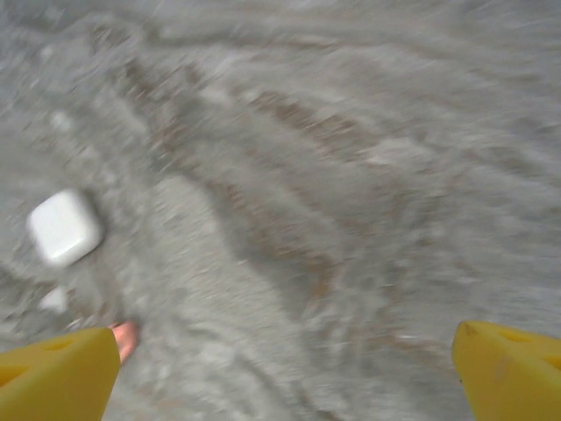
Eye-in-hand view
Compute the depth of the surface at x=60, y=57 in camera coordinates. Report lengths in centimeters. Its depth is about 37.3 cm.
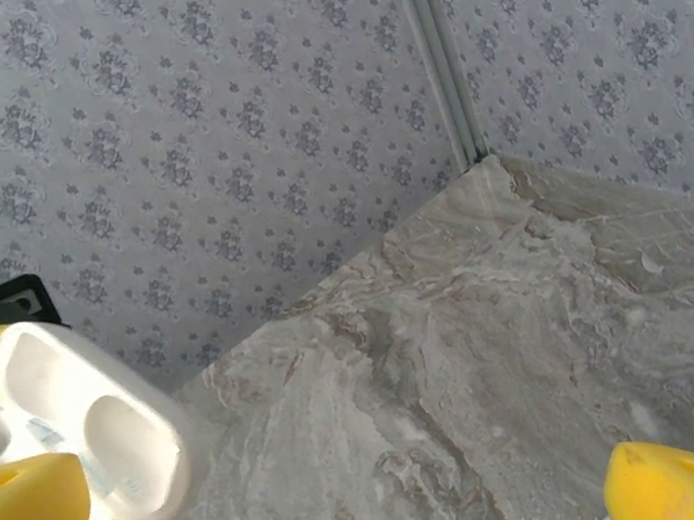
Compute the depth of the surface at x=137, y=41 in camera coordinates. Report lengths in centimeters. Its depth is about 60.0 cm.
